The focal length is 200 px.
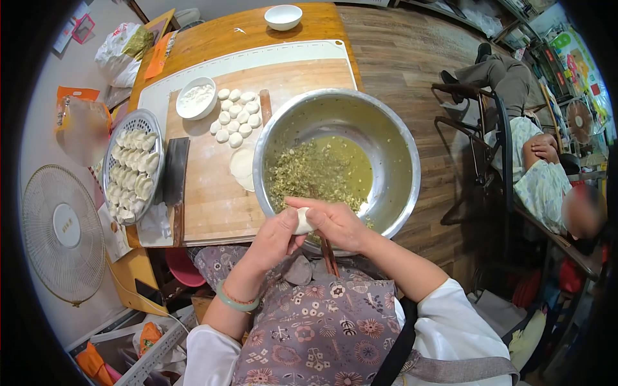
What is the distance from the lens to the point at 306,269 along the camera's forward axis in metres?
0.301

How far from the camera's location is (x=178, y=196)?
0.447 m

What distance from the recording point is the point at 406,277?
10.77 inches

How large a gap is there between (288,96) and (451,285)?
0.574 m

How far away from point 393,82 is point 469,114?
92.8 cm

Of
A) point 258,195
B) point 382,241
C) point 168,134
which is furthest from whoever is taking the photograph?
point 168,134

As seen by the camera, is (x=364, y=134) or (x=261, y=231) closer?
(x=261, y=231)

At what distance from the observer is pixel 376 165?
0.496 m

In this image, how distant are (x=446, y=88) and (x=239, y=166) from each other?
135.8 cm

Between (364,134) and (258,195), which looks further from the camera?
(364,134)

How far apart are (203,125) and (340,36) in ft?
1.794

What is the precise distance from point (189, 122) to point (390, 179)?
584mm

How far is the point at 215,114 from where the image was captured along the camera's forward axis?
46.7 cm

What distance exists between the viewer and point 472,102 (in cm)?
140.0

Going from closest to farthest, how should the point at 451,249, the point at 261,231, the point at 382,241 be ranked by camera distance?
the point at 261,231
the point at 382,241
the point at 451,249

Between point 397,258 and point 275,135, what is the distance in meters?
0.328

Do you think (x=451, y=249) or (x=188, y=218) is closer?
(x=188, y=218)

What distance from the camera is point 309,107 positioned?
1.344 feet

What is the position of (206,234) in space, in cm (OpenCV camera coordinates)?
(-30.2, 11.9, 45.2)

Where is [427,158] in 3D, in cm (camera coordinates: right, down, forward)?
(67.9, -19.5, 113.0)

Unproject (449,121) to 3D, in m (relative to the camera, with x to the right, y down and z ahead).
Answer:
(0.818, -0.430, 1.018)

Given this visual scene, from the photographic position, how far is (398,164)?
1.458ft

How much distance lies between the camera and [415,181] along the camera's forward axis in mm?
395
